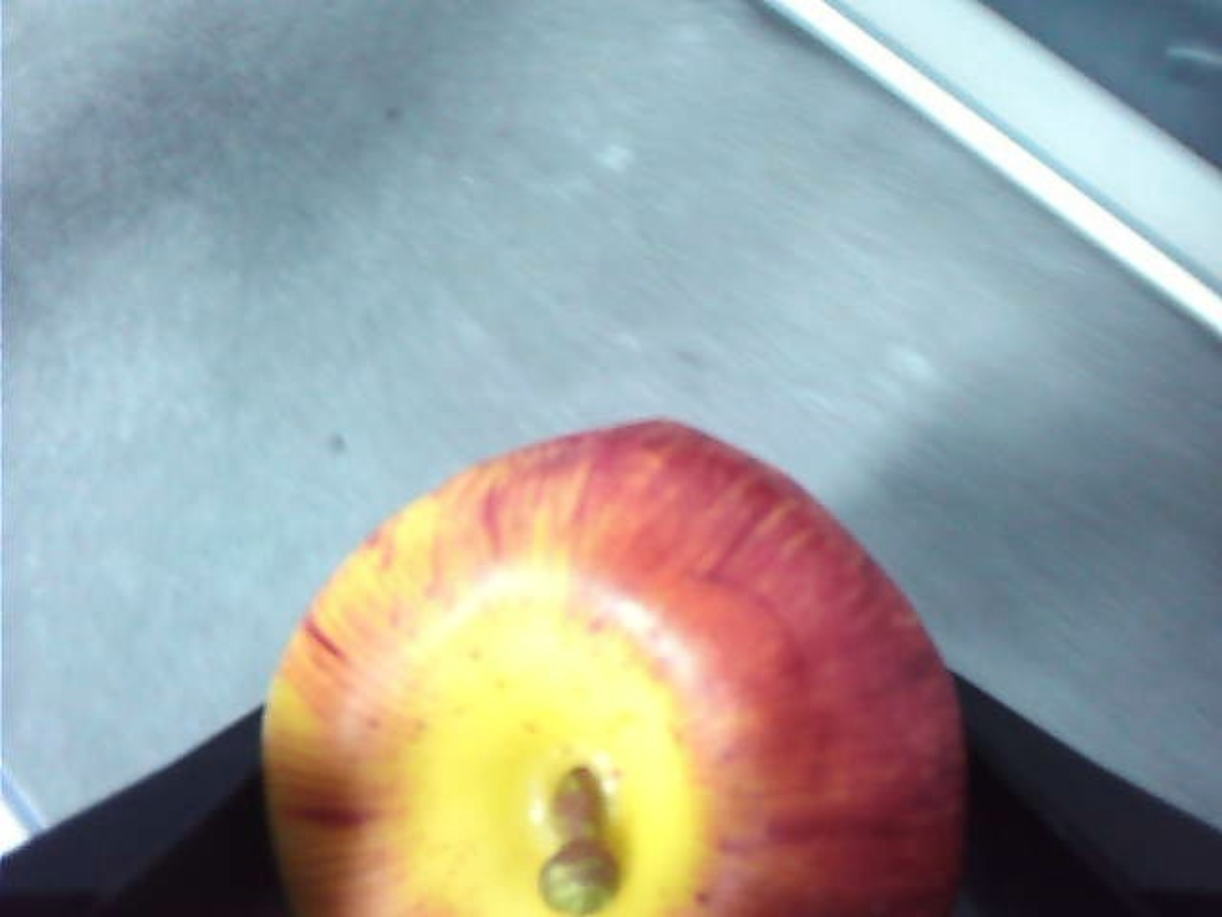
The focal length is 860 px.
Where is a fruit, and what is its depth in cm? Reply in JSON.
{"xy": [623, 686], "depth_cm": 7.4}
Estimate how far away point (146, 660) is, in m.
0.28
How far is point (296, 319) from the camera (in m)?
0.30
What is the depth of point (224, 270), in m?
0.31
